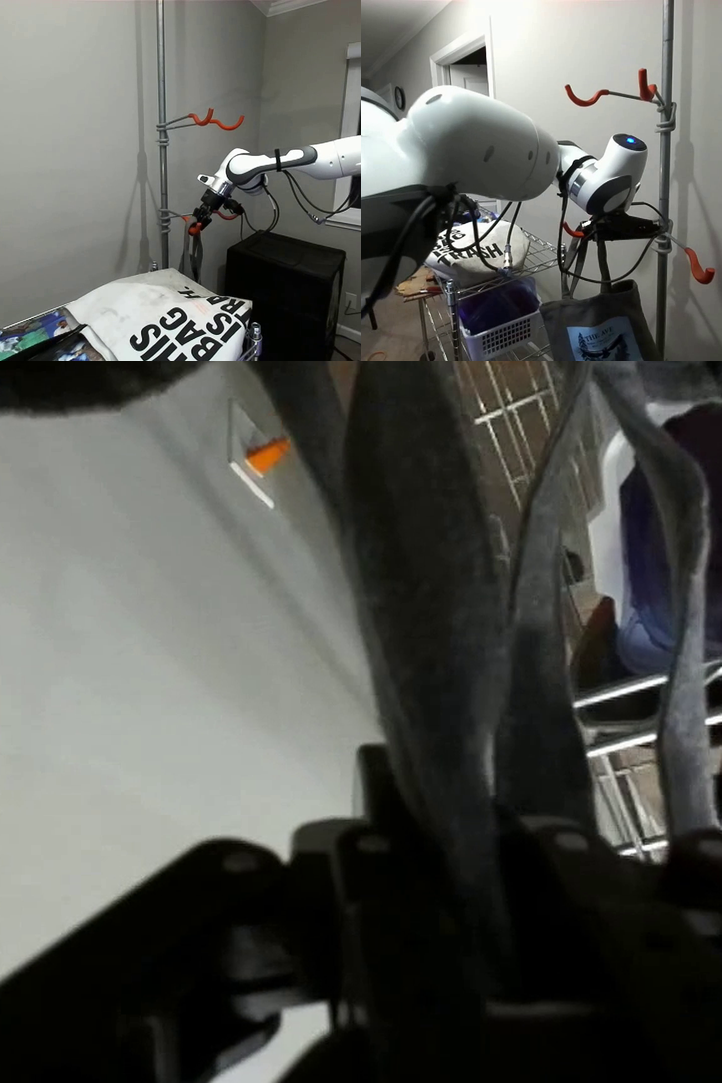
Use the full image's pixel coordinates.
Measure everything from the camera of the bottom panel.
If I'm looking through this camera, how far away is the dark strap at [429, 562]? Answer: 138 millimeters
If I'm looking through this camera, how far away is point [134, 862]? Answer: 630 millimeters
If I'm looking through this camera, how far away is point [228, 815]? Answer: 768 millimeters
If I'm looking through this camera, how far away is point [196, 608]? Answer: 837 millimeters
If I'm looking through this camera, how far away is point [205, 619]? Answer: 844 millimeters
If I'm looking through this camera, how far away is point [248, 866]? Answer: 120 millimeters
